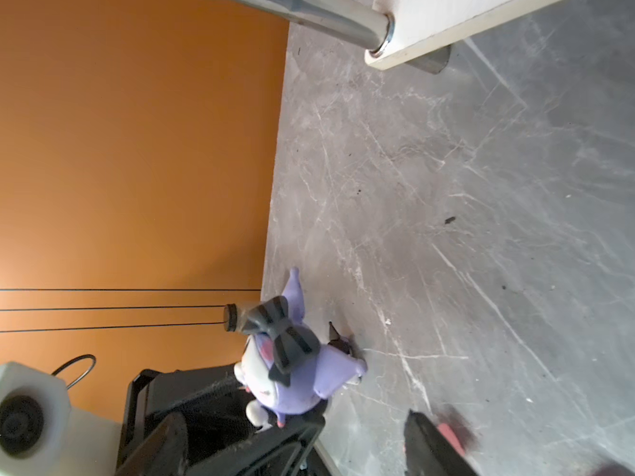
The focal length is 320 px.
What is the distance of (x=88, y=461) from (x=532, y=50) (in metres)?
0.338

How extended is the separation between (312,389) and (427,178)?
23.9 cm

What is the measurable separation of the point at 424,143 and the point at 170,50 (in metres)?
0.525

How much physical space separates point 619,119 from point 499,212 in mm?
77

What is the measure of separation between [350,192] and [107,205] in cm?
46.5

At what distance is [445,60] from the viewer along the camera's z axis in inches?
11.52

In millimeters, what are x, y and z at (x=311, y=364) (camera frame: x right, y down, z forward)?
(-3, 41, 109)

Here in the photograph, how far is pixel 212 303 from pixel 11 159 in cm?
42.7

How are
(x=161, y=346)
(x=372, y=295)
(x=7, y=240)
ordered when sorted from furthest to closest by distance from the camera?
(x=161, y=346) > (x=7, y=240) > (x=372, y=295)

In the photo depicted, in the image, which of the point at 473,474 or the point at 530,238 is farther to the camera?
the point at 530,238

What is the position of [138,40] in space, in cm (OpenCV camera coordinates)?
(-32.3, -33.1, 56.1)

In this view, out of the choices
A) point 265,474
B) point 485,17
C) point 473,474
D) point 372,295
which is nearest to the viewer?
point 473,474

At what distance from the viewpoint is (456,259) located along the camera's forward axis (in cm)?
27.0

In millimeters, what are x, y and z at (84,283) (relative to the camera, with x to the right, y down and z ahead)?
(-445, 81, 578)

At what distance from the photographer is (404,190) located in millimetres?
329

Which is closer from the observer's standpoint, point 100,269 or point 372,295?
point 372,295

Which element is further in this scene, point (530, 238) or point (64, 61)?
point (64, 61)

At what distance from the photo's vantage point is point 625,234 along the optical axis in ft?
0.598

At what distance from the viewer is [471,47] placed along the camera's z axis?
0.273 m

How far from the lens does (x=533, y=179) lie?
224mm

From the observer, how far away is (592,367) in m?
0.189

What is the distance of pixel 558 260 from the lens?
8.17 inches

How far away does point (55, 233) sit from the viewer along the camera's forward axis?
0.546 metres
